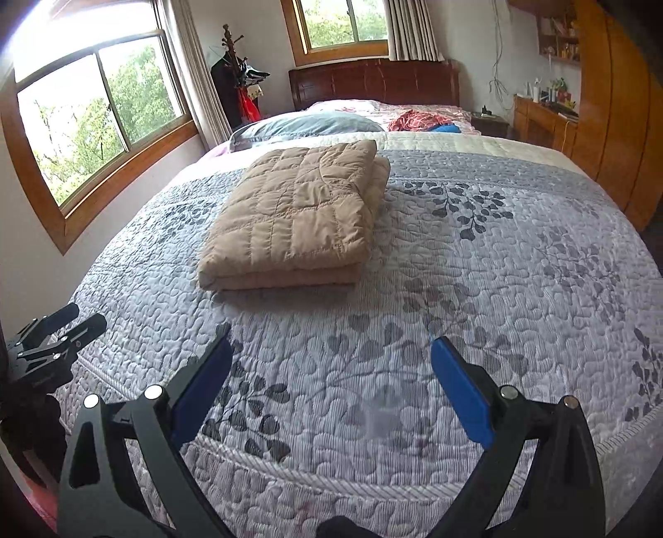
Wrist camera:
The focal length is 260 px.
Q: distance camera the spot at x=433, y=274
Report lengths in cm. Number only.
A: 29.7
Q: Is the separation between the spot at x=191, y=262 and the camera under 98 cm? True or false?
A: True
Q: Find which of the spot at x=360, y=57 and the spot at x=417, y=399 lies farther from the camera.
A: spot at x=360, y=57
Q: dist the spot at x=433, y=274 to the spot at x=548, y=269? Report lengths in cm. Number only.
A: 18.0
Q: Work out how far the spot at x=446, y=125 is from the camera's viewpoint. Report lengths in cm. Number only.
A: 133.1
